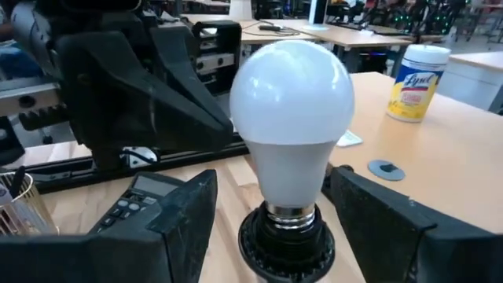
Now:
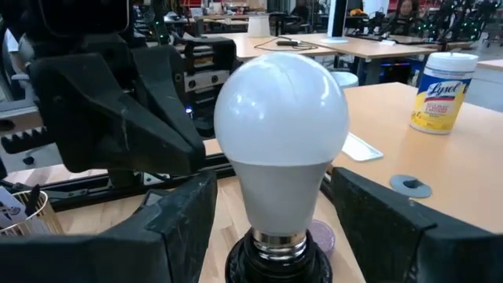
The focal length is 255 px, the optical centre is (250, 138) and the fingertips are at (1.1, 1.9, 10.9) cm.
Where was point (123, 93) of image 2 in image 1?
[146, 72]
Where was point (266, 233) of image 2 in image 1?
[280, 206]
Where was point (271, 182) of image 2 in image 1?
[285, 159]
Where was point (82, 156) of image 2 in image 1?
[101, 134]
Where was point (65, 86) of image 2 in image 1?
[92, 64]
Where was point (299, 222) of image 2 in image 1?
[309, 195]
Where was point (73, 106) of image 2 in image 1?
[96, 84]
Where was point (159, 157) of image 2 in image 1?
[188, 135]
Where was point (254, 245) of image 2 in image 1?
[268, 217]
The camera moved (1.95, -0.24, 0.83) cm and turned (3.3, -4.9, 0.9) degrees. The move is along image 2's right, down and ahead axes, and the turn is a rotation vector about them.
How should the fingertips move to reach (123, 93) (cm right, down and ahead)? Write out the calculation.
Match in image 1: (146, 72)
Lens distortion: small
Without the rotation = (146, 72) rotated by (-3.3, 4.9, -0.9) degrees = (171, 91)
Parallax in x = 171 - 123 = 48 px
Pixels from centre = 171 - 250 = -79 px
Depth = (focal length * move right - pixels from centre * move ahead) / parallax = (255 * 1.95 - (-79) * 0.83) / 48 = (497.25 - (-65.57)) / 48 = 562.82 / 48 = 11.7 cm
Right of the camera = (x - centre x) * depth / focal length = (123 - 250) * 11.7 / 255 = -5.8 cm
Down from the camera = (y - centre y) * depth / focal length = (93 - 138) * 11.7 / 255 = -2.1 cm
Offset = (right, down, depth) - fingertips = (-5.8, -2.1, 11.7) - (1.1, 1.9, 10.9) = (-6.9, -4.0, 0.8) cm
If I closed now, would that point be between the fingertips? no
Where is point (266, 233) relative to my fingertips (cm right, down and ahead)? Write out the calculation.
Match in image 1: (280, 206)
Lens distortion: small
Without the rotation = (280, 206) rotated by (-3.3, 4.9, -0.9) degrees = (304, 222)
Parallax in x = 304 - 266 = 38 px
Pixels from centre = 304 - 250 = 54 px
Depth = (focal length * move right - pixels from centre * move ahead) / parallax = (255 * 1.95 - 54 * 0.83) / 38 = (497.25 - 44.82) / 38 = 452.43 / 38 = 11.9 cm
Right of the camera = (x - centre x) * depth / focal length = (266 - 250) * 11.9 / 255 = 0.7 cm
Down from the camera = (y - centre y) * depth / focal length = (233 - 138) * 11.9 / 255 = 4.4 cm
Offset = (right, down, depth) - fingertips = (0.7, 4.4, 11.9) - (1.1, 1.9, 10.9) = (-0.4, 2.5, 1.0) cm
If I closed now, would that point be between the fingertips? no
